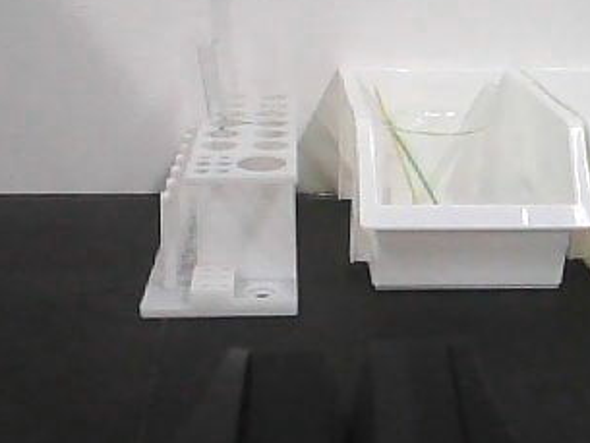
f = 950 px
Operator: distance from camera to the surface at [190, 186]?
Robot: Depth: 23.8 in.
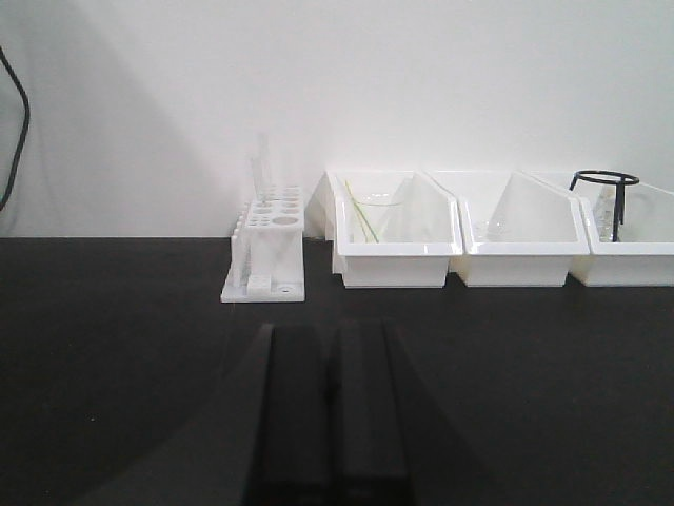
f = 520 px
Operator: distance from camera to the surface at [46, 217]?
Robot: Depth: 32.0 in.
